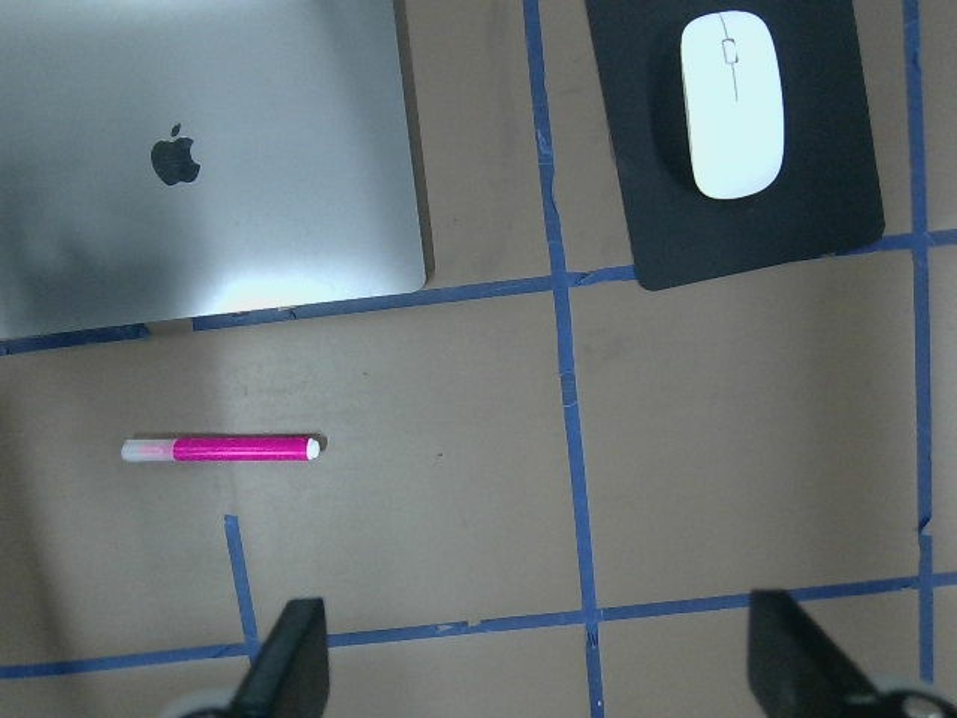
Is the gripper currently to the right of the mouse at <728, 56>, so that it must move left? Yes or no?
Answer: No.
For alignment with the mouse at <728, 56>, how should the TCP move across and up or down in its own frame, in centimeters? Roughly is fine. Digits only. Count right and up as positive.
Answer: 14, 21
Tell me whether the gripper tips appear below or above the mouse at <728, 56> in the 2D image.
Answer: Below.
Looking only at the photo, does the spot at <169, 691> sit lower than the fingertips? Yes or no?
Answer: Yes.
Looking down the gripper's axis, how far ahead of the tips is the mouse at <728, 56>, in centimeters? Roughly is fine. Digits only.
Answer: 28
